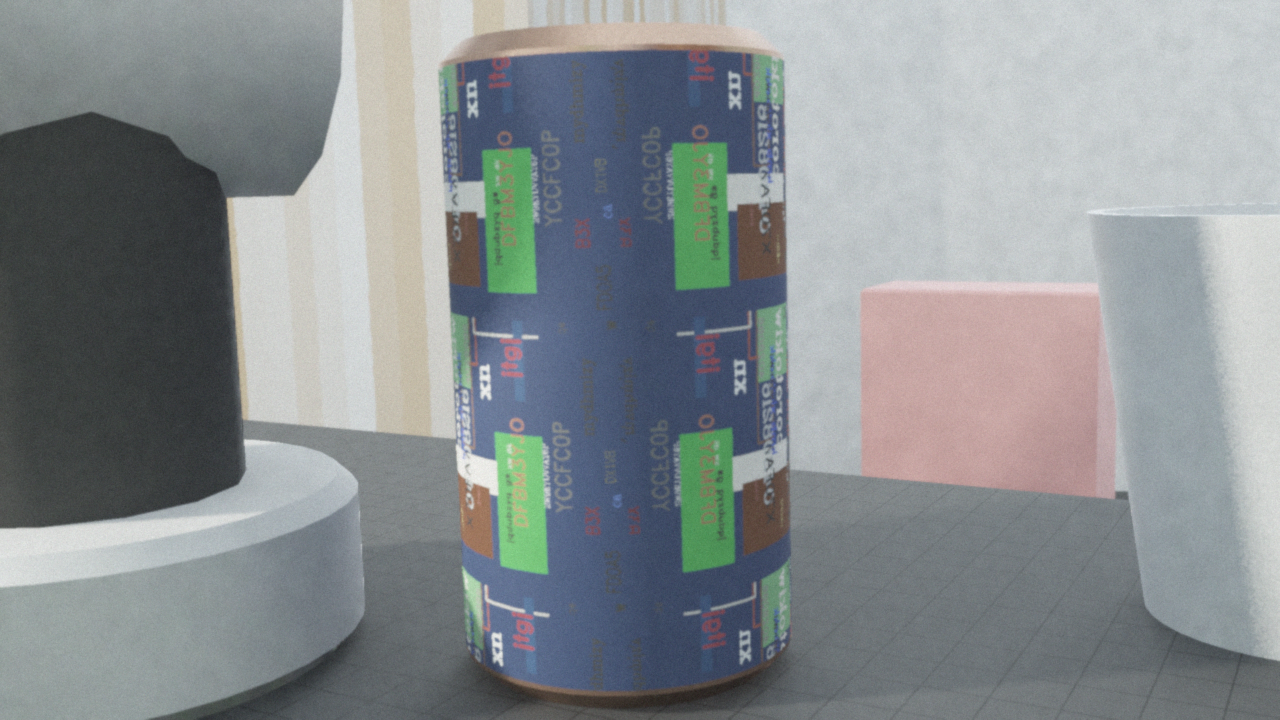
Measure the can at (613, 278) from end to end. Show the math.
Actual size: about 12.0 cm
Endpoints: (610, 23), (619, 707)
Apparent size = sqrt((619 - 610)^2 + (707 - 23)^2) = 684 px
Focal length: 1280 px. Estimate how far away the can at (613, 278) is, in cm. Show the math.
Distance = focal length * actual size / apparent size = 1280 * 12.0 / 684 = 22.5 cm
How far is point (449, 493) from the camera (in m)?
0.404
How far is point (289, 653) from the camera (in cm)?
24.6
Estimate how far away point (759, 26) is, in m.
3.394
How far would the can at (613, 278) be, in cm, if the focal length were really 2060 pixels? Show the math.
Distance = focal length * actual size / apparent size = 2060 * 12.0 / 684 = 36.1 cm
